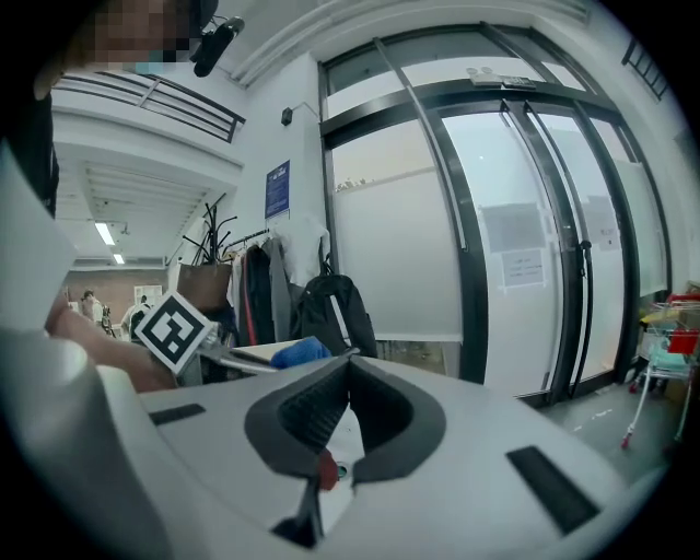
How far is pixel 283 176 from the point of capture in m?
1.17

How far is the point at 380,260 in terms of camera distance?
3.974 ft

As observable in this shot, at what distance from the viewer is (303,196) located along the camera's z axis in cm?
107.7

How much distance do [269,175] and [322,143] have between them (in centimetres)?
58.3

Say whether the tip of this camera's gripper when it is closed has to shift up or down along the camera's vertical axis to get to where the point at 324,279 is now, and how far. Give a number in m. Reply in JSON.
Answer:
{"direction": "up", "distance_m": 0.046}

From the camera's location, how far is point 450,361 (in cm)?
103.6

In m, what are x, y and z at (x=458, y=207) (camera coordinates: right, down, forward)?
(0.689, -0.446, 0.883)

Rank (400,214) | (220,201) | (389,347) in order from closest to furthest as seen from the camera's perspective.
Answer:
1. (400,214)
2. (389,347)
3. (220,201)

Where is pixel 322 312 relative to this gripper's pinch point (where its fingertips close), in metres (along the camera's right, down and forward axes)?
(-0.117, 0.103, 0.630)

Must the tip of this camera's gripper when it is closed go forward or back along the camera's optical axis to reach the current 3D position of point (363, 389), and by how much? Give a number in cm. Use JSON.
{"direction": "back", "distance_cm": 1.8}

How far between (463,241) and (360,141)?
4.123 feet

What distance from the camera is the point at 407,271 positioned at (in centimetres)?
112.5

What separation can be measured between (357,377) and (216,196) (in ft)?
8.95

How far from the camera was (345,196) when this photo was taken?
1.33 meters

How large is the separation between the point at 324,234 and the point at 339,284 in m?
0.28

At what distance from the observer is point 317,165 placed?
1.25 meters

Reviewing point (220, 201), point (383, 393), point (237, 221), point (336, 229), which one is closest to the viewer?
point (383, 393)

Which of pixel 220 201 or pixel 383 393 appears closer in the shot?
pixel 383 393

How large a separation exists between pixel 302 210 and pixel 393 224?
65.8 cm

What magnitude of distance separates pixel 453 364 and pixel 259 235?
169.5 cm

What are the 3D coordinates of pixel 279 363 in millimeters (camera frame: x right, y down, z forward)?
(-94, 115, 198)

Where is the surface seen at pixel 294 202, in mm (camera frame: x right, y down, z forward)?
(-398, -548, 1111)

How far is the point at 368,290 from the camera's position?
1.26 meters

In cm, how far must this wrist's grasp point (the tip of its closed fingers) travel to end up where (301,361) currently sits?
11.6

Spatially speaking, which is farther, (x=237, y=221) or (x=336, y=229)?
(x=237, y=221)

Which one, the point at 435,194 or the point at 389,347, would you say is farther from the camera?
the point at 389,347

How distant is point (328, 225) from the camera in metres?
1.31
